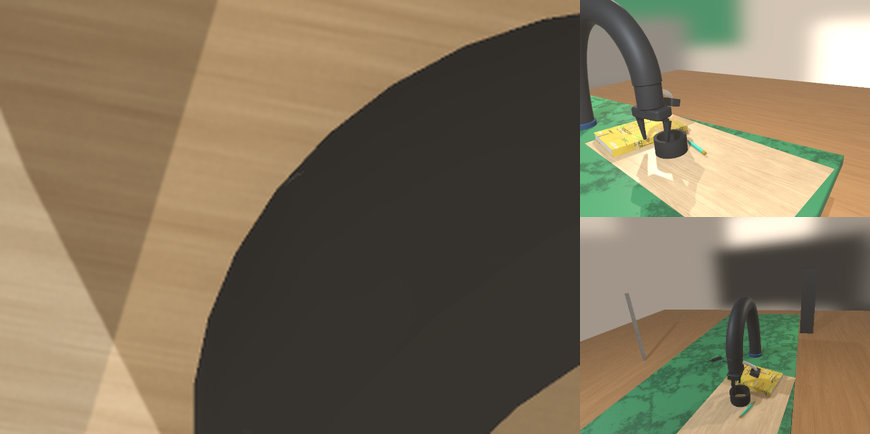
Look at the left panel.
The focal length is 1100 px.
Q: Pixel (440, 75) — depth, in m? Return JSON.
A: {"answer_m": 0.109}
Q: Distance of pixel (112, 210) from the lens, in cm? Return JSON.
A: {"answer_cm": 11.5}
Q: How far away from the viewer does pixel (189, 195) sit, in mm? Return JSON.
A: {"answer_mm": 115}
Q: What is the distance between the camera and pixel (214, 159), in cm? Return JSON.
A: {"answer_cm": 11.5}
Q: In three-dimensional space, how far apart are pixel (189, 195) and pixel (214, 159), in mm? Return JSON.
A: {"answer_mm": 5}
